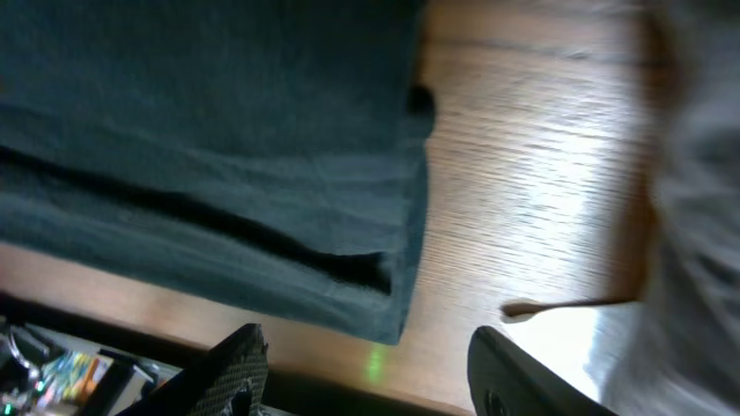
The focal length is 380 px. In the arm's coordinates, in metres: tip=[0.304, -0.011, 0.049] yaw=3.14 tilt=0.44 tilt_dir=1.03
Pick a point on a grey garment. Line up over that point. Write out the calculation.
Grey garment: pixel (676, 374)
Where the gripper would land: (403, 194)
Error right in the image ≈ 0.079 m
Error up in the image ≈ -0.007 m
Image right, in the arm's axes = (cos(yaw), sin(yaw)) = (cos(3.14), sin(3.14)) = (-1.000, 0.002)
Image up, in the arm's axes = (-sin(yaw), cos(yaw)) = (-0.002, -1.000)
Move = error right × image right + error up × image up = 0.079 × (-1.000, 0.002) + (-0.007) × (-0.002, -1.000) = (-0.079, 0.007) m
New position = tip + move = (0.304, -0.011) + (-0.079, 0.007) = (0.225, -0.004) m
Distance to move = √((-0.079)² + 0.007²) = 0.079 m
Lined up before moving (within 0.02 m)? 0.079 ≥ 0.02, so no
